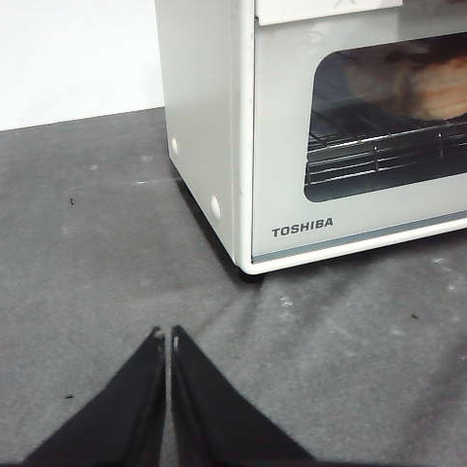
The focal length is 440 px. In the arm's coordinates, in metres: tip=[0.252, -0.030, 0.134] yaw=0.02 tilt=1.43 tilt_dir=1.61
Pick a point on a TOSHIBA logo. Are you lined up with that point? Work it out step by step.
TOSHIBA logo: at (307, 226)
Where the gripper would land if lowered vertically: below the picture
Error right in the picture: about 0.082 m
Error up in the picture: about 0.146 m
Picture right, in the arm's axes = (cos(yaw), sin(yaw)) = (cos(0.02), sin(0.02)) = (1.000, 0.020)
Picture up, in the arm's axes = (-sin(yaw), cos(yaw)) = (-0.020, 1.000)
Move = error right * picture right + error up * picture up = 0.082 * (1.000, 0.020) + 0.146 * (-0.020, 1.000) = (0.079, 0.148) m
Target = tip + move = (0.252, -0.030) + (0.079, 0.148) = (0.331, 0.118) m
Distance to move = sqrt(0.079^2 + 0.148^2) = 0.168 m
Lined up (within 0.02 m)? 0.168 >= 0.02, so no
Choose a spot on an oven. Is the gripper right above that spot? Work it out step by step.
Oven: at (324, 150)
Where the gripper would land if lowered vertically: below the picture
Error right in the picture: about 0.090 m
Error up in the picture: about 0.144 m
Picture right, in the arm's axes = (cos(yaw), sin(yaw)) = (cos(0.02), sin(0.02)) = (1.000, 0.020)
Picture up, in the arm's axes = (-sin(yaw), cos(yaw)) = (-0.020, 1.000)
Move = error right * picture right + error up * picture up = 0.090 * (1.000, 0.020) + 0.144 * (-0.020, 1.000) = (0.087, 0.146) m
Target = tip + move = (0.252, -0.030) + (0.087, 0.146) = (0.339, 0.116) m
Distance to move = sqrt(0.087^2 + 0.146^2) = 0.170 m
Lined up (within 0.02 m)? 0.170 >= 0.02, so no
